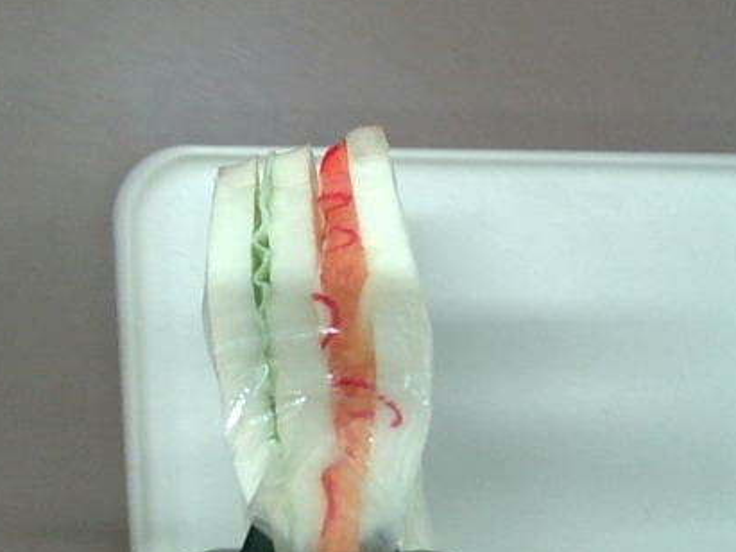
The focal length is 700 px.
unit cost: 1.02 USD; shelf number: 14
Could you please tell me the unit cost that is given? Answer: 1.02 USD
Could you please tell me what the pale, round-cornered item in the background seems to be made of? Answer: It seems to be made of smooth plastic.
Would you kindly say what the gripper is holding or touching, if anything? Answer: It appears to be holding a sandwich in clear wrapping.
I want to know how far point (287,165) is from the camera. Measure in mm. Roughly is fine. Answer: 161
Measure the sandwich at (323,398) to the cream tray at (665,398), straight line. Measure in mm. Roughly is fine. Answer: 265
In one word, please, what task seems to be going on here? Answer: Handling
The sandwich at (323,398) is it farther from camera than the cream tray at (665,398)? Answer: no
